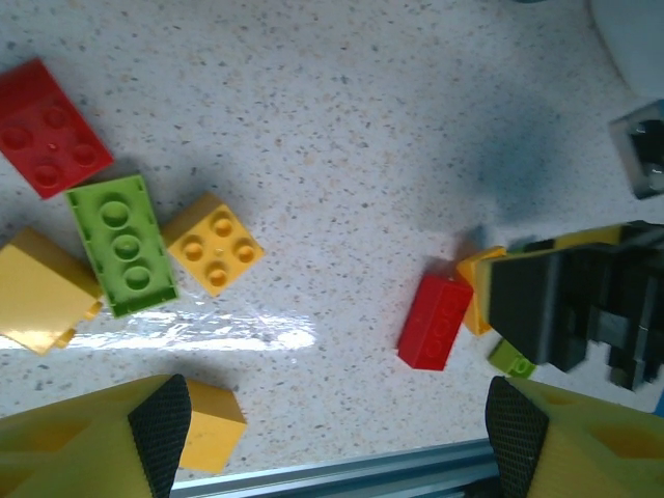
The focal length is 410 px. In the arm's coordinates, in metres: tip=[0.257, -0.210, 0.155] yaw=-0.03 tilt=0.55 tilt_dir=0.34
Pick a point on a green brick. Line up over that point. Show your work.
Green brick: pixel (118, 228)
Spot straight below the gripper: (224, 268)
Gap right in the picture ~ -0.041 m
Gap up in the picture ~ 0.018 m
Picture right, in the arm's axes = (cos(yaw), sin(yaw)) = (cos(-0.03), sin(-0.03)) = (1.000, -0.030)
Picture up, in the arm's axes = (-sin(yaw), cos(yaw)) = (0.030, 1.000)
Move = gap right * picture right + gap up * picture up = -0.041 * (1.000, -0.030) + 0.018 * (0.030, 1.000) = (-0.040, 0.019) m
Goal = tip + move = (0.257, -0.210) + (-0.040, 0.019) = (0.217, -0.191) m
Length of the move = sqrt((-0.040)**2 + 0.019**2) = 0.044 m
Lined up already (within 0.02 m)? 0.044 >= 0.02, so no
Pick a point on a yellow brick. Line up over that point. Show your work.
Yellow brick: pixel (205, 238)
Spot straight below the gripper: (224, 268)
Gap right in the picture ~ -0.007 m
Gap up in the picture ~ 0.015 m
Picture right, in the arm's axes = (cos(yaw), sin(yaw)) = (cos(-0.03), sin(-0.03)) = (1.000, -0.030)
Picture up, in the arm's axes = (-sin(yaw), cos(yaw)) = (0.030, 1.000)
Move = gap right * picture right + gap up * picture up = -0.007 * (1.000, -0.030) + 0.015 * (0.030, 1.000) = (-0.007, 0.015) m
Goal = tip + move = (0.257, -0.210) + (-0.007, 0.015) = (0.250, -0.195) m
Length of the move = sqrt((-0.007)**2 + 0.015**2) = 0.017 m
Lined up already (within 0.02 m)? 0.017 < 0.02, so yes
